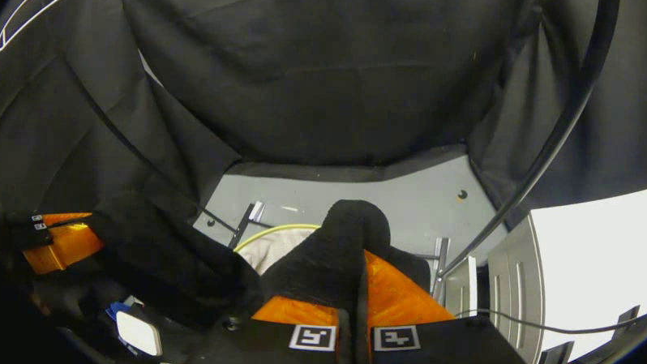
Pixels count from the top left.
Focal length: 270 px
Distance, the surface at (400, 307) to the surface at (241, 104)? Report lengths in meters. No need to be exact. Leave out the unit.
1.04
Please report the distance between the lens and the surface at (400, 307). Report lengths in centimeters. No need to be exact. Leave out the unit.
9
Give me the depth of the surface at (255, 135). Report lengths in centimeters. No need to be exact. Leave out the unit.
112
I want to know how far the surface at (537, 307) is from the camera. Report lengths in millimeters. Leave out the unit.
259
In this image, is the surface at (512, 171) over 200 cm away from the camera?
no
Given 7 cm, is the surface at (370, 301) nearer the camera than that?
no
